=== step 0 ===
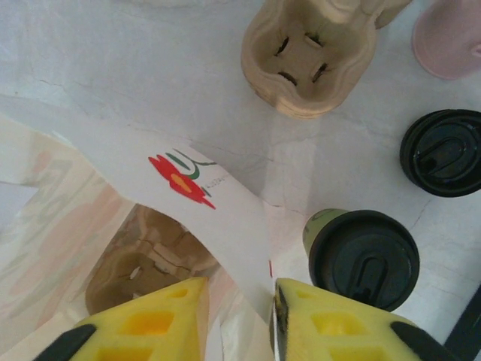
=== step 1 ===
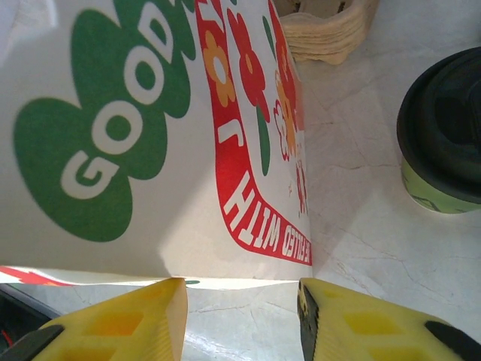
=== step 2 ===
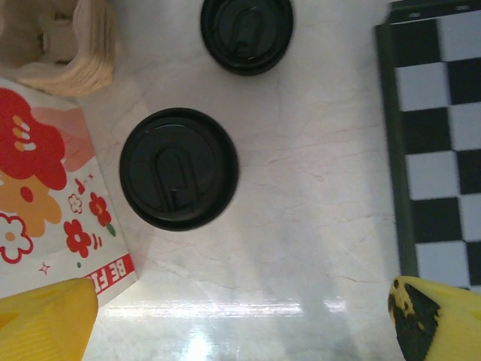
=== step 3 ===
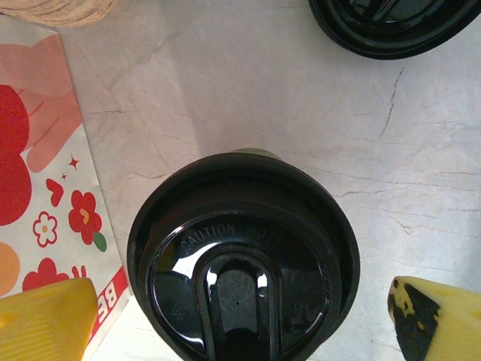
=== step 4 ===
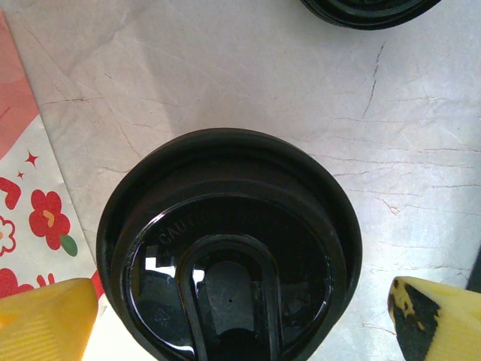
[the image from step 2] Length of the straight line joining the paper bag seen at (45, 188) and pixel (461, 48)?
Approximately 37 centimeters

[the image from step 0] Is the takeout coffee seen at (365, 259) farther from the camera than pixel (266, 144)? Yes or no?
No

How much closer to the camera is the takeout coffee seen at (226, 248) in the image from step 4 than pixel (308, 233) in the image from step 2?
23 centimeters

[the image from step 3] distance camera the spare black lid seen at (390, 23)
Approximately 16 centimeters

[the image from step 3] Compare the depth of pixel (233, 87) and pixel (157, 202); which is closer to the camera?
Pixel (157, 202)

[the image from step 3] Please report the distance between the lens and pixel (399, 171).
Approximately 20 centimeters

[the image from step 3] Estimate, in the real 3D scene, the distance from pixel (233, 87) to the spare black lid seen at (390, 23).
Approximately 10 centimeters

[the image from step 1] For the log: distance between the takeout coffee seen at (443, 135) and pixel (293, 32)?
Approximately 16 centimeters

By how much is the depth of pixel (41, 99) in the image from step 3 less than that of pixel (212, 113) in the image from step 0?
17 centimeters

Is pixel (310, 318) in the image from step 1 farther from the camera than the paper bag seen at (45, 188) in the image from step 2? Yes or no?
No

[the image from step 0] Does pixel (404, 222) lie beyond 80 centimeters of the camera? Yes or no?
No

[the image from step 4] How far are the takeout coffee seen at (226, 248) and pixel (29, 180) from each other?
Approximately 15 centimeters

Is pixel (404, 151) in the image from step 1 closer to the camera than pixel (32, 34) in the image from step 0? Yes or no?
Yes

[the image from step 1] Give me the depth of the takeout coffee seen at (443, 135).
Approximately 15 centimeters

